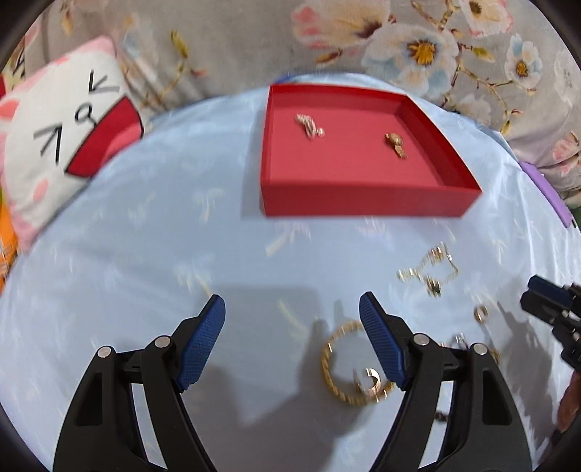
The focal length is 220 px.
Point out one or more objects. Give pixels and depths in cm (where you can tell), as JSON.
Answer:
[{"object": "gold twisted bangle", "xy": [326, 360]}, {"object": "dark pendant", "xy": [441, 416]}, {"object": "small ring", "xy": [481, 312]}, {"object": "red tray", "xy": [363, 203], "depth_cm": 19.6}, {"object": "cat-face pillow", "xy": [61, 145]}]

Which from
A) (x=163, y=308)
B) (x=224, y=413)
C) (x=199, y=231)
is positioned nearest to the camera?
(x=224, y=413)

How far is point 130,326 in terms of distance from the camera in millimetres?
137

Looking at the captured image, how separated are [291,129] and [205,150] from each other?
0.129 metres

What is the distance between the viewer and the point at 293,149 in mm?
274

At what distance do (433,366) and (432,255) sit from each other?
0.523ft

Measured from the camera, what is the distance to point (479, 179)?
0.263m

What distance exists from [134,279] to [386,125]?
15.99 inches

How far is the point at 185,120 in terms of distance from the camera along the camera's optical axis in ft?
1.092

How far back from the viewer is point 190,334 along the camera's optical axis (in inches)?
2.83

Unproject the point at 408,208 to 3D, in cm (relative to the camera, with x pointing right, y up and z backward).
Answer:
(11.9, 2.7, -20.3)

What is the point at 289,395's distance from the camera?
116 millimetres

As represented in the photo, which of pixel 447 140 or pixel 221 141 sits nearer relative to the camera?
pixel 447 140

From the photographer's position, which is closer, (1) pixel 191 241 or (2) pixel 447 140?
(1) pixel 191 241

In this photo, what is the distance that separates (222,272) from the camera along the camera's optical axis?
17.5cm

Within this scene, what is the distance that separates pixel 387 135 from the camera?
0.934ft

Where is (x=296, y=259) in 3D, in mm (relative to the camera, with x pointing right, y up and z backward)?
(5, -19, -184)

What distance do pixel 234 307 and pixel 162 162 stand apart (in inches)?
9.94
